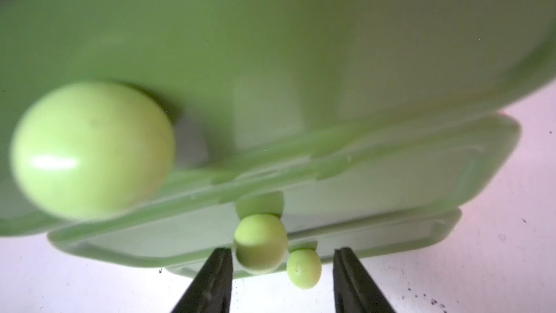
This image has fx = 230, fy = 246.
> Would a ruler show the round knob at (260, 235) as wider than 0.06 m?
no
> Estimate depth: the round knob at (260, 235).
0.097 m
